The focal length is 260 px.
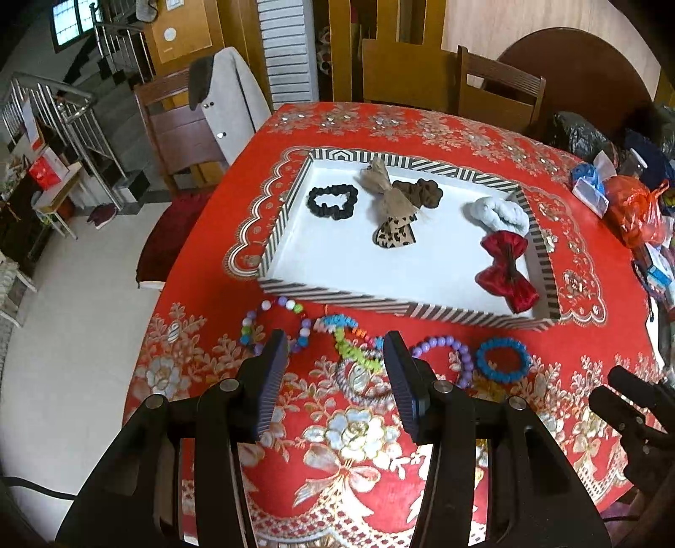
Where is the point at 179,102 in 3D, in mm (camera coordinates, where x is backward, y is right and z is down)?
(-712, -603, -678)

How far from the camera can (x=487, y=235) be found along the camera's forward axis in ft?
1.000

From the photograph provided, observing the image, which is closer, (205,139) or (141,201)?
(205,139)

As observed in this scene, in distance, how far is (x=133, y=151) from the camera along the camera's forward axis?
1551mm

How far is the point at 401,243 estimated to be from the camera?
28.5 cm

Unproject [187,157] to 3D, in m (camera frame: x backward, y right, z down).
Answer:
(-0.782, -0.547, -0.438)

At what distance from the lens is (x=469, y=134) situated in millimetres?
464

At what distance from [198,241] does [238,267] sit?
8.3 centimetres

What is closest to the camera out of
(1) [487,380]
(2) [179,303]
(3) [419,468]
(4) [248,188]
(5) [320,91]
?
(3) [419,468]

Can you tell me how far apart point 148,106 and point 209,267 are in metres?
0.852

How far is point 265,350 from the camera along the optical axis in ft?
0.325

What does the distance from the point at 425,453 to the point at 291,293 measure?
20.0cm

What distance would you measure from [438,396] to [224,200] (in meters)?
0.379

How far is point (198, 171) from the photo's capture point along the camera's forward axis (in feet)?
3.983

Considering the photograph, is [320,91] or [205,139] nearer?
[205,139]

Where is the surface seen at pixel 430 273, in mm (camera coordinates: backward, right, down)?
(-277, 106, -3)

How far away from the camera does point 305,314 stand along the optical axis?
25.5 cm

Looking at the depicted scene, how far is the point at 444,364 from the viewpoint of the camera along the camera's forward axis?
0.743ft

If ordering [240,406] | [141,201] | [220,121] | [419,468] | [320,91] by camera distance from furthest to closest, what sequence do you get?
[141,201]
[320,91]
[220,121]
[419,468]
[240,406]

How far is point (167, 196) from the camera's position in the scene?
1.570m

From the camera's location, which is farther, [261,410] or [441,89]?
[441,89]

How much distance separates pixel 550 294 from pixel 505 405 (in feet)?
0.840

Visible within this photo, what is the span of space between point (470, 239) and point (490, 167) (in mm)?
217
